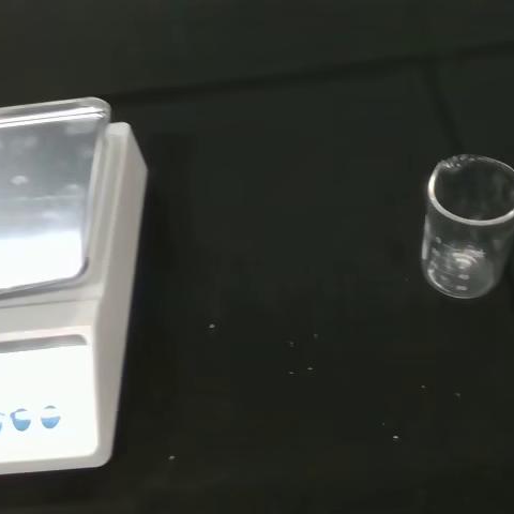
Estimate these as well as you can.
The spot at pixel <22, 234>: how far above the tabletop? 6.8cm
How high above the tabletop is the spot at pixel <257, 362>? 0.0cm
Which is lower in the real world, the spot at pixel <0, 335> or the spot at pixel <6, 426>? The spot at pixel <6, 426>
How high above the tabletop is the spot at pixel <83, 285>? 5.4cm
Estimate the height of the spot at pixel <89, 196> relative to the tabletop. 6.9cm
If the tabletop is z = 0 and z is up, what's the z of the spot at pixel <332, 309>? 0.0cm
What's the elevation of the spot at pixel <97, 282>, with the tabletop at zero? 5.3cm
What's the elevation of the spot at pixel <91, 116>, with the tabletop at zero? 7.4cm
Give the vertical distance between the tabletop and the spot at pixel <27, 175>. 7.0cm
